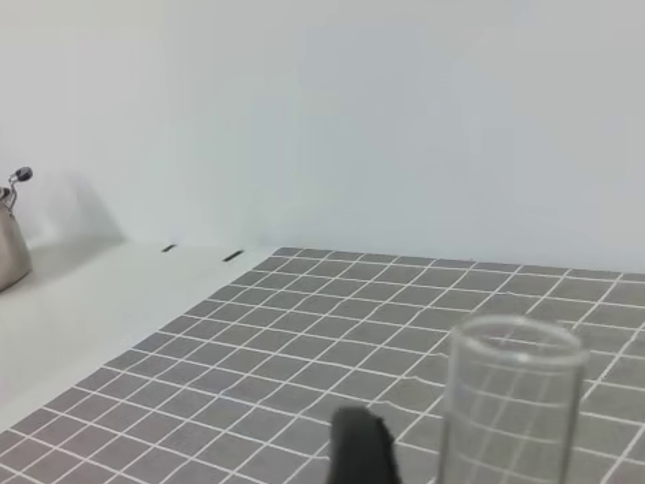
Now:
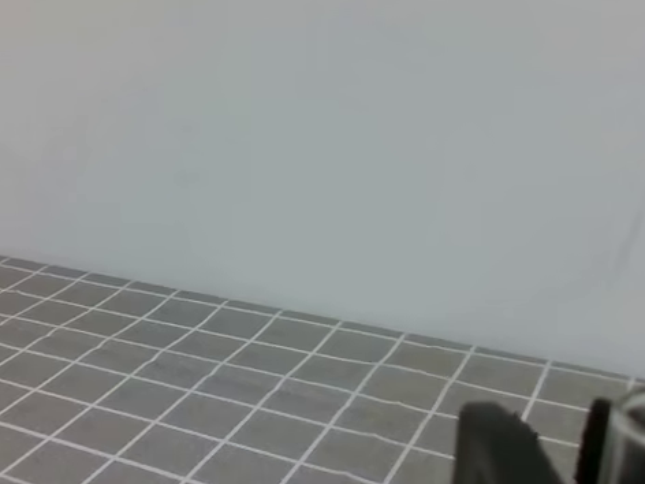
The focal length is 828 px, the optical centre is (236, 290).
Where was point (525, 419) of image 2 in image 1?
out of view
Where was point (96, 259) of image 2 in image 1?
[576, 254]
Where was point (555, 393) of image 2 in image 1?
out of view
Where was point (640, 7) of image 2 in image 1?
out of view
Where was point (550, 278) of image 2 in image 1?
out of view
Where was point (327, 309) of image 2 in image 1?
out of view
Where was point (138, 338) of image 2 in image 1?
out of view
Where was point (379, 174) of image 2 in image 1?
out of view
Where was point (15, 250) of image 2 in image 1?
[482, 254]
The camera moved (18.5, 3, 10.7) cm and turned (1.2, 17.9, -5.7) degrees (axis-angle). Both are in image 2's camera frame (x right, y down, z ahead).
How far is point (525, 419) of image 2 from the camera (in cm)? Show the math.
Same point in image 1: out of view, so can't triangulate
Depth by eye ≈ 47.9 cm
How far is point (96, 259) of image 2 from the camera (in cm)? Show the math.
Same point in image 1: (576, 254)
Lens distortion: small
With the camera's turn undone = (576, 254) rotated by (-1.2, -17.9, 5.7) degrees = (301, 293)
Shift in x = 301 - 96 = 205 px
Pixels from centre = 301 - 236 = 65 px
Depth = (focal length · move right - pixels from centre · move ahead) / shift = (828 · 18.5 - 65 · 10.7) / 205 = (15318 - 695.5) / 205 = 14622.5 / 205 = 71.3 cm
